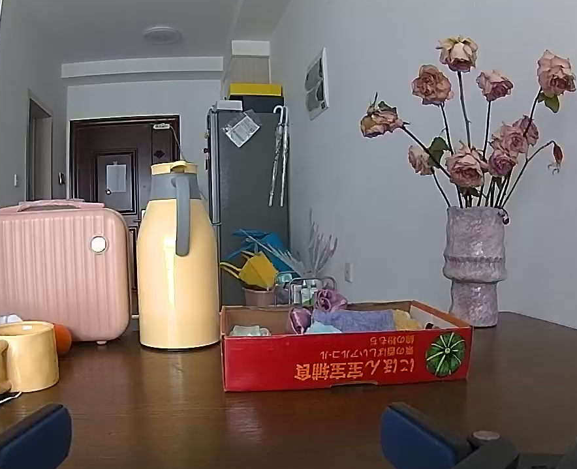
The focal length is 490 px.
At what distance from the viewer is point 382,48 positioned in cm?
185.3

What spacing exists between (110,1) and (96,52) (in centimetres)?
113.1

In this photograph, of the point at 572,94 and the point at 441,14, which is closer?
the point at 572,94

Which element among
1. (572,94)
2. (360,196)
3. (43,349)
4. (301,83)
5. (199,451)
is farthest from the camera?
(301,83)

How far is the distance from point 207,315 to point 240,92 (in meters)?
3.053

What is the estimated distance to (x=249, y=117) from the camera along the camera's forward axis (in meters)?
3.445

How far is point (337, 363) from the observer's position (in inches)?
22.78

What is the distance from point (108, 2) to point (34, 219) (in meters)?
3.208

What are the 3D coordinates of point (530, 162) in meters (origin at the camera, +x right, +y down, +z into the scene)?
(0.576, -0.181, 1.048)

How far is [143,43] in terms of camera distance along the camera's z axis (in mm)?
4193

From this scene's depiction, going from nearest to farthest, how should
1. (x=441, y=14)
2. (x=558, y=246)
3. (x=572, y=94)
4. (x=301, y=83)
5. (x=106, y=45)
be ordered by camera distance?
1. (x=572, y=94)
2. (x=558, y=246)
3. (x=441, y=14)
4. (x=301, y=83)
5. (x=106, y=45)

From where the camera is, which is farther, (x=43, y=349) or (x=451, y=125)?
(x=451, y=125)

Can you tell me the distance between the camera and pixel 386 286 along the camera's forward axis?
6.349 ft

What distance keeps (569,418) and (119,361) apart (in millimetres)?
624

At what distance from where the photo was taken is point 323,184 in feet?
8.944

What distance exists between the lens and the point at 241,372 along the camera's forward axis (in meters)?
0.565

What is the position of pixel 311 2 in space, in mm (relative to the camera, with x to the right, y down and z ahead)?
(173, -1413, 2741)

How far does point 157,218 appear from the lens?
777 millimetres

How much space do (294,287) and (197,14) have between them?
251.6 centimetres

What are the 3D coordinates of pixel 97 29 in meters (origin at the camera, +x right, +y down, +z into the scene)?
(-1.576, -1.818, 3.720)

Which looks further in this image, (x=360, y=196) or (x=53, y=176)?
(x=53, y=176)

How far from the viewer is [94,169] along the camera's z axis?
15.901ft

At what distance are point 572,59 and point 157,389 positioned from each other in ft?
3.316
